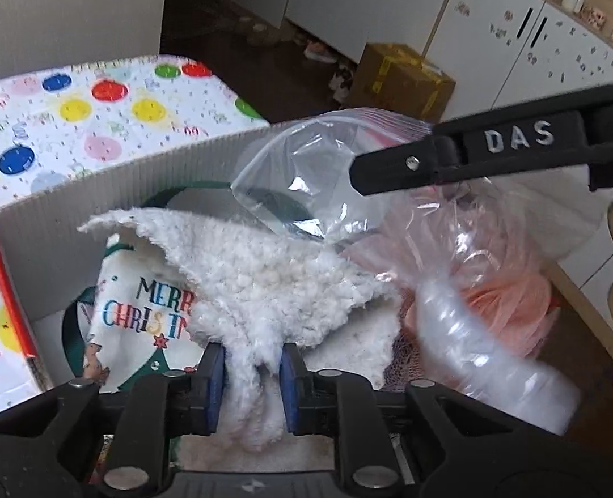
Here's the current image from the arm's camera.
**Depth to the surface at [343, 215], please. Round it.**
20 cm

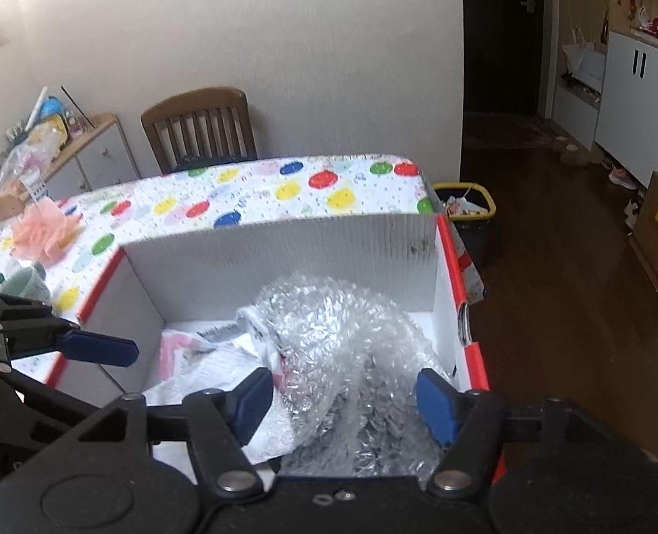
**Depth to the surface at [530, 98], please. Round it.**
241 cm

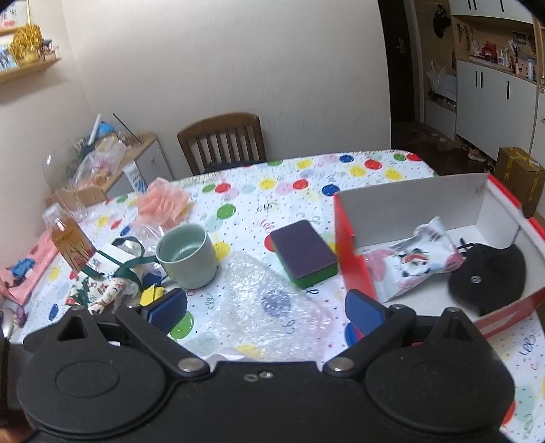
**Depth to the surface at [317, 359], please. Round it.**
26 cm

